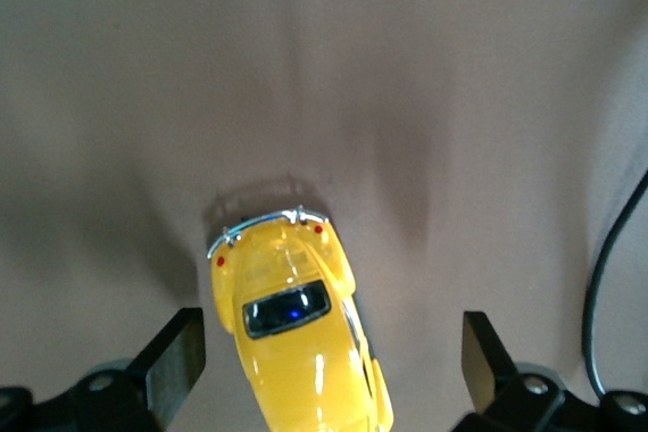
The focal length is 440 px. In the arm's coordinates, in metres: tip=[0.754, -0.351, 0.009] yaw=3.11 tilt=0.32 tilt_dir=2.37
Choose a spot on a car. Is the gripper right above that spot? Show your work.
Car: at (298, 337)
Where the gripper would land: (337, 321)
Gap right in the picture: about -0.016 m
Gap up in the picture: about 0.018 m, after correcting for the viewing angle (in raw pixels, the point is below the landing spot)
Picture right, in the arm's axes = (cos(yaw), sin(yaw)) = (cos(3.11), sin(3.11)) = (-1.000, 0.032)
Picture up, in the arm's axes = (-sin(yaw), cos(yaw)) = (-0.032, -1.000)
Move = gap right * picture right + gap up * picture up = -0.016 * (-1.000, 0.032) + 0.018 * (-0.032, -1.000) = (0.015, -0.019) m
Goal = tip + move = (0.754, -0.351) + (0.015, -0.019) = (0.769, -0.370) m
Length of the move = sqrt(0.015^2 + (-0.019)^2) = 0.024 m
Lined up (within 0.02 m)? 0.024 >= 0.02, so no
